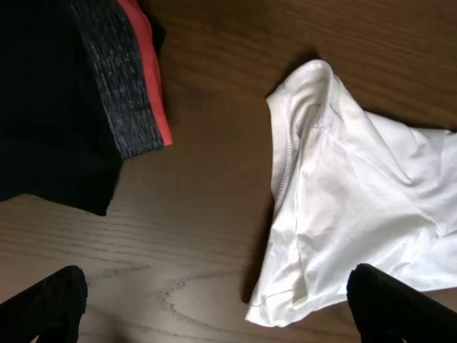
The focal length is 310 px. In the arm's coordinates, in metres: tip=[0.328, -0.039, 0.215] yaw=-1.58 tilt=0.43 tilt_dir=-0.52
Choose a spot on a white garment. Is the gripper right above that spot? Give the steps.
White garment: at (397, 194)
Going straight down, the gripper lands at: (169, 186)
Offset right in the picture ≈ 0.270 m
Offset up in the picture ≈ -0.015 m
Picture right, in the arm's axes = (cos(yaw), sin(yaw)) = (cos(-1.58), sin(-1.58)) = (-0.009, -1.000)
Picture up, in the arm's axes = (-sin(yaw), cos(yaw)) = (1.000, -0.009)
Move = offset right × picture right + offset up × picture up = 0.270 × (-0.009, -1.000) + (-0.015) × (1.000, -0.009) = (-0.017, -0.270) m
Goal = tip + move = (0.328, -0.039) + (-0.017, -0.270) = (0.311, -0.309) m
Length of the move = √((-0.017)² + (-0.270)²) = 0.271 m
Lined up (within 0.02 m)? 0.271 ≥ 0.02, so no
